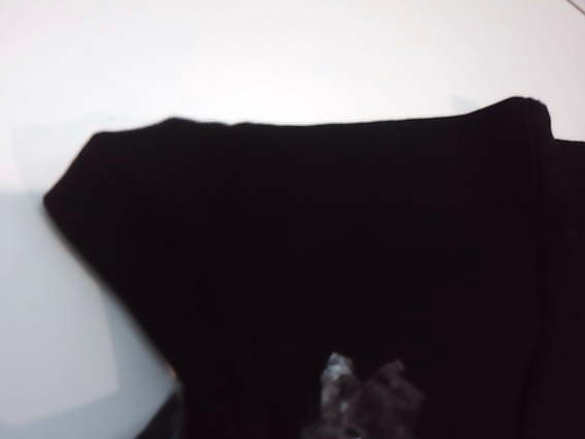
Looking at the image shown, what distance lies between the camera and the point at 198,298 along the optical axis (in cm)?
12.2

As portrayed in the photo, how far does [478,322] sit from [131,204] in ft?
0.42

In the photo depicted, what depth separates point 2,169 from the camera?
0.10 meters

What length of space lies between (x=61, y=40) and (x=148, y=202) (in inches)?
1.69

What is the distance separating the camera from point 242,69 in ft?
0.45

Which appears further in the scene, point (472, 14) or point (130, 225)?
point (472, 14)

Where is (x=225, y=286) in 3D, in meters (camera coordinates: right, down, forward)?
(-0.018, 0.018, 0.126)

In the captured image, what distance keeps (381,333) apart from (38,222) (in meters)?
0.10

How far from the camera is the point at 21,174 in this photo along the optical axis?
0.10m

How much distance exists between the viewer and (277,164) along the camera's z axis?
0.473ft

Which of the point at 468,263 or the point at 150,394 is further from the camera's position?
the point at 468,263

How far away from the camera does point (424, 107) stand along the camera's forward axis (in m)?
0.18

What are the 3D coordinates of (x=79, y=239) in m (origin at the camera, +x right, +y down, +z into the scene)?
(-0.050, 0.005, 0.110)

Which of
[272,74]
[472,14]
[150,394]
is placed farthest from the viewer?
[472,14]

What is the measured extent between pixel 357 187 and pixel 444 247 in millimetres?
42

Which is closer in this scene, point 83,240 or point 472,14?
point 83,240

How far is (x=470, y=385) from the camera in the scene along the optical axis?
160 mm

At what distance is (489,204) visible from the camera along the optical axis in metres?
0.19

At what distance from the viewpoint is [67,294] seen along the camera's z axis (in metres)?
0.10

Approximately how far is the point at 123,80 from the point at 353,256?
85 mm

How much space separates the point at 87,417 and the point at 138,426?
1.1 cm

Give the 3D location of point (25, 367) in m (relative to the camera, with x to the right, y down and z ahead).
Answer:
(-0.053, 0.029, 0.093)

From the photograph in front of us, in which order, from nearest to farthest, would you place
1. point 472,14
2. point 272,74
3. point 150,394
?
point 150,394 < point 272,74 < point 472,14
